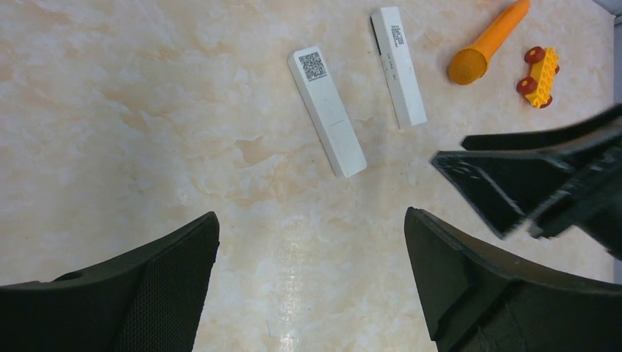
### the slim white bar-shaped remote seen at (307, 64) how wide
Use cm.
4.1 centimeters

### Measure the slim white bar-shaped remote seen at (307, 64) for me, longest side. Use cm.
15.0 centimeters

